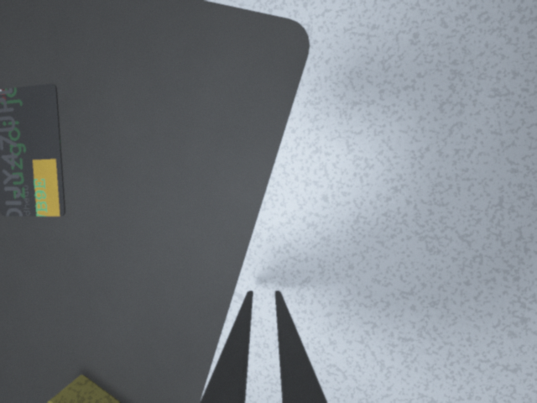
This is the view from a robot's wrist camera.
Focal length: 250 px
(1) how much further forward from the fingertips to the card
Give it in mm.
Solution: 50 mm.
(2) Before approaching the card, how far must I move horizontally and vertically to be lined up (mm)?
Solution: 156 mm to the left / 75 mm up.
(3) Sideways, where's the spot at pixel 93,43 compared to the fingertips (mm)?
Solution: 105 mm to the left.
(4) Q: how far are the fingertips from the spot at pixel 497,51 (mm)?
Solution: 164 mm.
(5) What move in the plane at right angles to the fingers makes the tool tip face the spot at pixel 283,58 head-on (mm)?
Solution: 11 mm to the right / 125 mm up.
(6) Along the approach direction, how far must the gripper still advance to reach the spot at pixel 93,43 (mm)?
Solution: 50 mm.
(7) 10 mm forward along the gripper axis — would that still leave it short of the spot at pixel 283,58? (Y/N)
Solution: Y.
